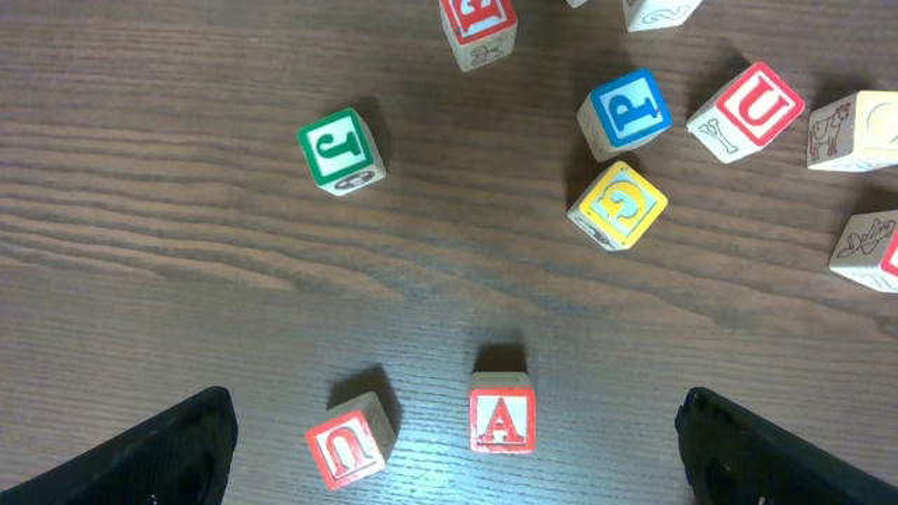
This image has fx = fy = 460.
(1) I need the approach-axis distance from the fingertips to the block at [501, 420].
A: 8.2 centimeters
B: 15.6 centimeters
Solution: A
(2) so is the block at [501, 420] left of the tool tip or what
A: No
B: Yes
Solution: A
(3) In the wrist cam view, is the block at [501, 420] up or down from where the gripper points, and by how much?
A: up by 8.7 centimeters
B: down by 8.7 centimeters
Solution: B
